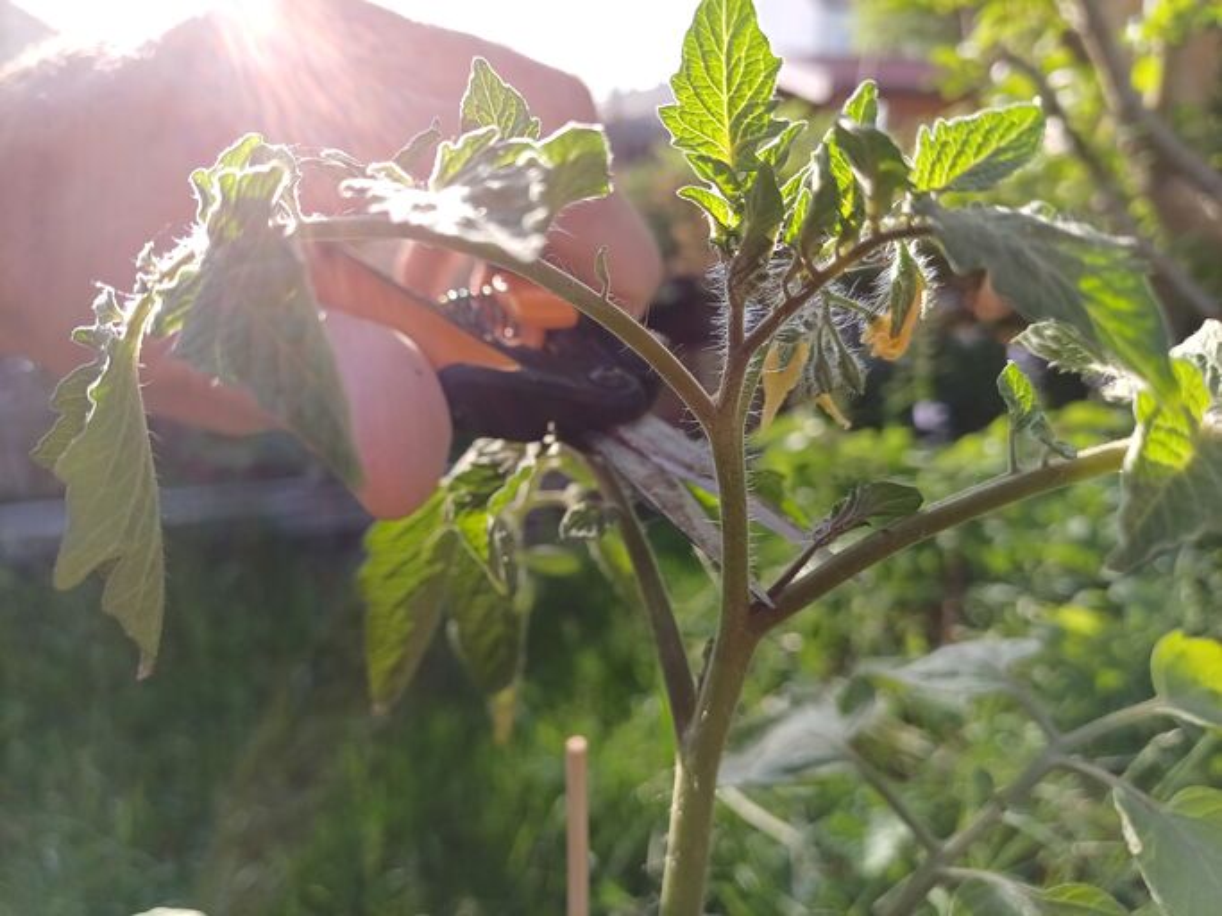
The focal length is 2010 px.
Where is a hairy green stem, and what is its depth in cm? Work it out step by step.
Position in the image: (544, 281)
Endpoints: (308, 220), (712, 407)
Size in the image = sqrt((712 - 308)^2 + (407 - 220)^2) = 445 px
Real size ≈ 6.1 cm
Distance = focal length * real size / size in the image = 2010 * 6.1 / 445 = 27.6 cm
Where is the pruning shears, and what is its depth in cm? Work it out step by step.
Position in the image: (543, 381)
Endpoints: (317, 245), (800, 539)
Size in the image = sqrt((800 - 317)^2 + (539 - 245)^2) = 565 px
Real size ≈ 11.1 cm
Distance = focal length * real size / size in the image = 2010 * 11.1 / 565 = 39.5 cm
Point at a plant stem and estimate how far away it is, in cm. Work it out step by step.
Position in the image: (720, 666)
Endpoints: (687, 913), (746, 355)
Size in the image = sqrt((746 - 687)^2 + (913 - 355)^2) = 561 px
Real size ≈ 8.8 cm
Distance = focal length * real size / size in the image = 2010 * 8.8 / 561 = 31.5 cm
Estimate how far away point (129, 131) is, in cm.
47.2
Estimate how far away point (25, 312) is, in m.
0.496
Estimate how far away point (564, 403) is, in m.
0.377
